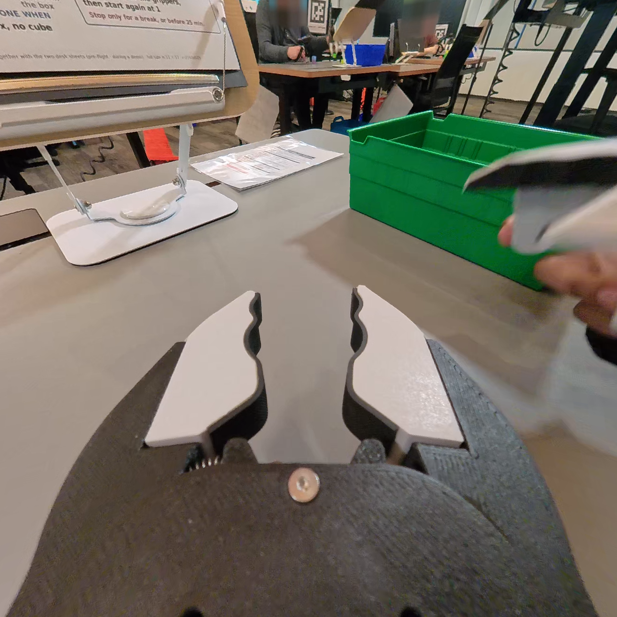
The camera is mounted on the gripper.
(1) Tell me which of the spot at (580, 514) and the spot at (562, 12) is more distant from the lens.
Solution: spot at (562, 12)
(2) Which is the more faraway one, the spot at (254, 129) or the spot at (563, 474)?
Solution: spot at (254, 129)
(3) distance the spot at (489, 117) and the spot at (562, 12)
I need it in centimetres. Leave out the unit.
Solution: 353
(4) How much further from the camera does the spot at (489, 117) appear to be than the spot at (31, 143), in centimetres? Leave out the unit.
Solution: 374
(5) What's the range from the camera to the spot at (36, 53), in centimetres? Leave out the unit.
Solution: 20
